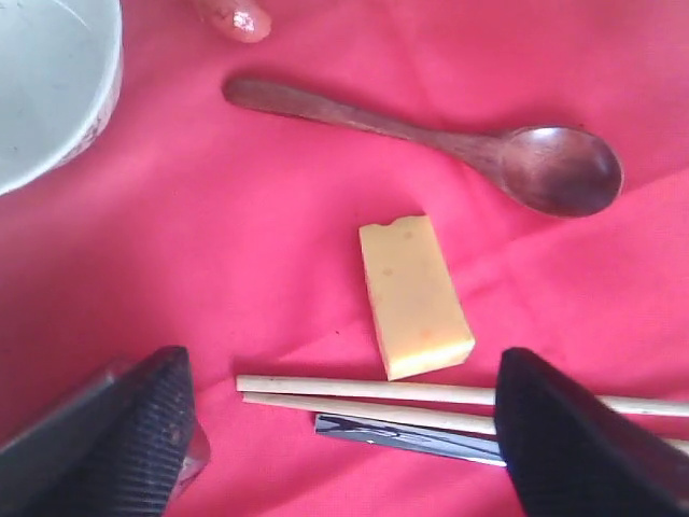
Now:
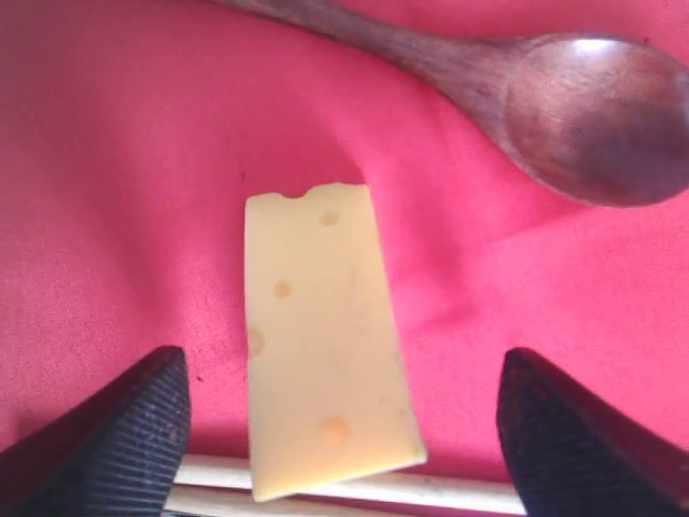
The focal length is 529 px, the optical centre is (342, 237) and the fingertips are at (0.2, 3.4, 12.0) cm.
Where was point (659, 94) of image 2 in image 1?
[589, 154]
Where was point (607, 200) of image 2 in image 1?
[566, 214]
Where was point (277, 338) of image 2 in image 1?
[388, 295]
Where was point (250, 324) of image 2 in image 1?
[372, 290]
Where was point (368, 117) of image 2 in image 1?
[425, 179]
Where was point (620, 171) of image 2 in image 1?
[572, 198]
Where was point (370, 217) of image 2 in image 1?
[432, 233]
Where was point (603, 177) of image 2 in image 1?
[563, 202]
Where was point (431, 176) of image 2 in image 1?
[464, 209]
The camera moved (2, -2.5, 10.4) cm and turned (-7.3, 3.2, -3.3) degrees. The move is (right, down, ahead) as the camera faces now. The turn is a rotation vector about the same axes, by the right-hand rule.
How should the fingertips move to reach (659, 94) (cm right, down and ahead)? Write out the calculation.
Same point in image 1: (589, 154)
Lens distortion: small
Corrected for the turn = (589, 154) rotated by (7.3, -3.2, 3.3) degrees = (566, 100)
Shift in x = 566 − 659 = -93 px
Pixels from centre = 566 − 342 = 224 px
Depth = (focal length × move right − pixels from centre × move ahead) / shift = (529 × 2 − 224 × 10.4) / (-93) = (1058 − 2329.6) / (-93) = -1271.6 / (-93) = 13.7 cm
Right of the camera = (x − centre x) × depth / focal length = (659 − 342) × 13.7 / 529 = 8.2 cm
Down from the camera = (y − centre y) × depth / focal length = (94 − 237) × 13.7 / 529 = -3.7 cm
From the fingertips = (right, down, depth) − fingertips = (8.2, -3.7, 13.7) − (0.2, 3.4, 12.0) = (8.0, -7.1, 1.7) cm
Would closing now pinch that exact spot? no
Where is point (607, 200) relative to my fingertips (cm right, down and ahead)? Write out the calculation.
Same point in image 1: (566, 214)
Lens distortion: small
Corrected for the turn = (566, 214) rotated by (7.3, -3.2, 3.3) degrees = (537, 159)
Shift in x = 537 − 607 = -70 px
Pixels from centre = 537 − 342 = 195 px
Depth = (focal length × move right − pixels from centre × move ahead) / shift = (529 × 2 − 195 × 10.4) / (-70) = (1058 − 2028) / (-70) = -970 / (-70) = 13.9 cm
Right of the camera = (x − centre x) × depth / focal length = (607 − 342) × 13.9 / 529 = 7.0 cm
Down from the camera = (y − centre y) × depth / focal length = (200 − 237) × 13.9 / 529 = -1.0 cm
From the fingertips = (right, down, depth) − fingertips = (7.0, -1.0, 13.9) − (0.2, 3.4, 12.0) = (6.8, -4.4, 1.9) cm
Would closing now pinch that exact spot? no
